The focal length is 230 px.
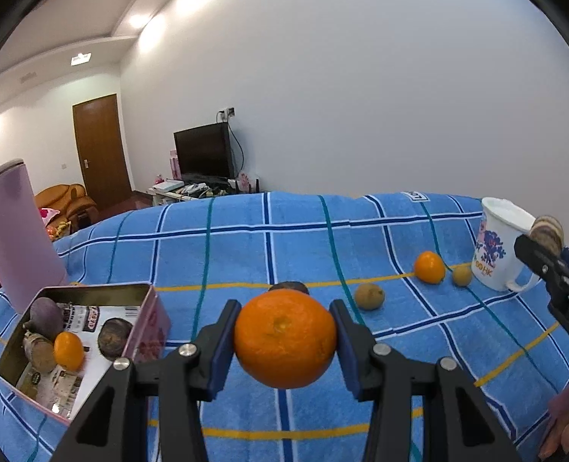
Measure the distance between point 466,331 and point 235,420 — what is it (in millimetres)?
217

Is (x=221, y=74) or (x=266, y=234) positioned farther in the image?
(x=221, y=74)

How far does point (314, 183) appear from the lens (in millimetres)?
1413

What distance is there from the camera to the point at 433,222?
286 millimetres

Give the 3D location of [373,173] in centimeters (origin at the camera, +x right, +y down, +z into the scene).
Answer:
(47.6, -31.4, 115.9)

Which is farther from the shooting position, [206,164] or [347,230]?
[206,164]

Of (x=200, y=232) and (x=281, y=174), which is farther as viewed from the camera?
(x=281, y=174)

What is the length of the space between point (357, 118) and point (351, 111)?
51mm

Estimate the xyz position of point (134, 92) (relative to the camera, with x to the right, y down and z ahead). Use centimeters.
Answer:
(-225.6, -214.7, 249.3)

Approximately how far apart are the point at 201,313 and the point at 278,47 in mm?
1562

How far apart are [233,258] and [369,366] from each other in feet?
0.747

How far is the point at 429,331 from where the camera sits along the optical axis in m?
0.169

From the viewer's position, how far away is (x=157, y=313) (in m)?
0.177

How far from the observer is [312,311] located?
0.303 feet

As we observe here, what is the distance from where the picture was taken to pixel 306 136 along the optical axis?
4.332 feet

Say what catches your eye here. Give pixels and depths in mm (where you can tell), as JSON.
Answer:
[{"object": "brown kiwi-like fruit", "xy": [369, 297], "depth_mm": 201}, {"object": "small brown fruit", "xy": [462, 276], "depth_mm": 213}, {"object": "dark round fruit", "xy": [290, 285]}, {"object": "small orange", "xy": [69, 350]}, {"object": "blue checked cloth", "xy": [235, 253], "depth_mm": 279}, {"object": "white mug", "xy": [498, 245]}]

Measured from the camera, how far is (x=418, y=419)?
0.100 metres

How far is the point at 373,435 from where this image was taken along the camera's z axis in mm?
40
